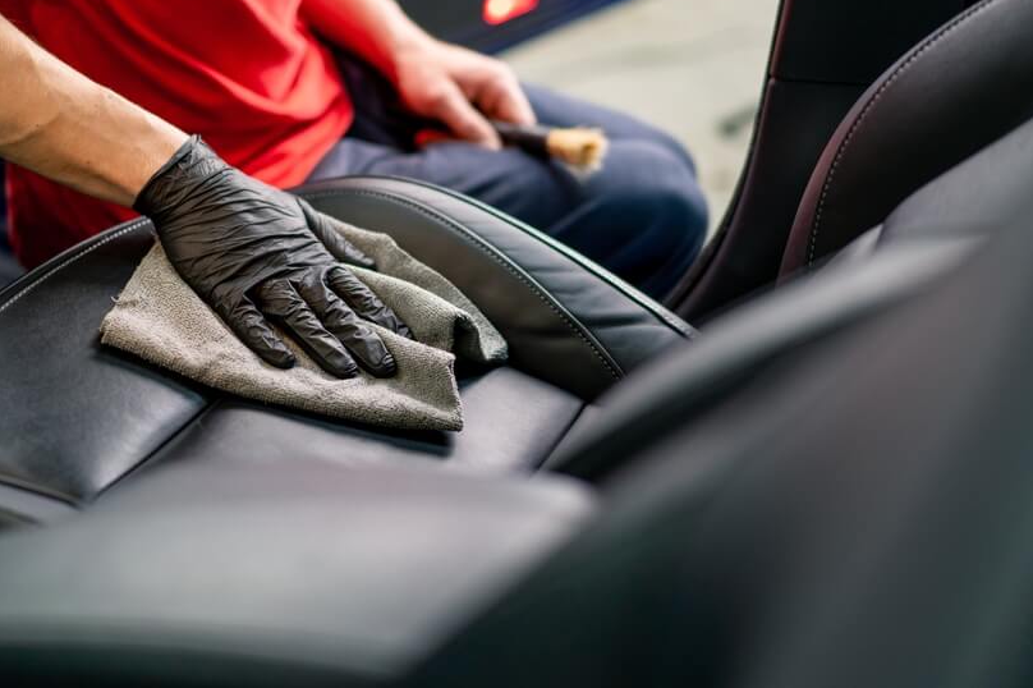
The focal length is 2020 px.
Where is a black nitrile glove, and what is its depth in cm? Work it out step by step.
Position in the image: (266, 264)
Endpoints: (159, 172), (394, 371)
Size in the image = √((394 - 159)² + (371 - 172)²) = 308 px
Actual size ≈ 19.1 cm
Distance = focal length × actual size / size in the image = 2020 × 19.1 / 308 = 125.3 cm
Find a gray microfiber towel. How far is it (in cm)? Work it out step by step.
Position in the image: (308, 388)
Endpoints: (101, 326), (504, 357)
Size in the image = √((504 - 101)² + (357 - 326)²) = 404 px
Actual size ≈ 23.9 cm
Distance = focal length × actual size / size in the image = 2020 × 23.9 / 404 = 119.5 cm
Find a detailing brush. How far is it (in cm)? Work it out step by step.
Position in the image: (541, 143)
Endpoints: (418, 133), (605, 148)
Size in the image = √((605 - 418)² + (148 - 133)²) = 188 px
Actual size ≈ 13.8 cm
Distance = focal length × actual size / size in the image = 2020 × 13.8 / 188 = 148.3 cm
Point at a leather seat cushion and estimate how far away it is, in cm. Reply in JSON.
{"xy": [137, 416], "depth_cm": 117.0}
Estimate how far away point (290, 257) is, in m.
1.256
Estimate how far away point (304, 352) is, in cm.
121.8
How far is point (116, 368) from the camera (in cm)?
118.9
